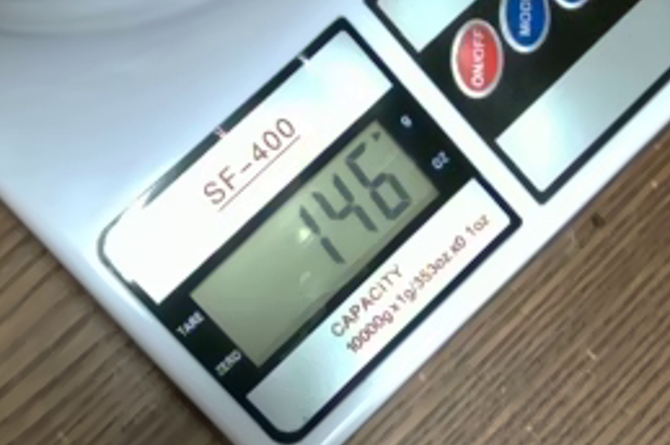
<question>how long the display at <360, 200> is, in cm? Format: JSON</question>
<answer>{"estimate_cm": 5.1}</answer>
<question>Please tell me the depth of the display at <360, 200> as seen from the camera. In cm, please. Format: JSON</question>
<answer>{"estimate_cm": 16.8}</answer>
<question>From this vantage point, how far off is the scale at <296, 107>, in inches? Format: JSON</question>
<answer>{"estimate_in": 6.5}</answer>
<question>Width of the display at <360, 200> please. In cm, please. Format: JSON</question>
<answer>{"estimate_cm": 1.9}</answer>
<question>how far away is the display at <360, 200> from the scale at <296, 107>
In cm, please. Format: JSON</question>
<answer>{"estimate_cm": 2.2}</answer>
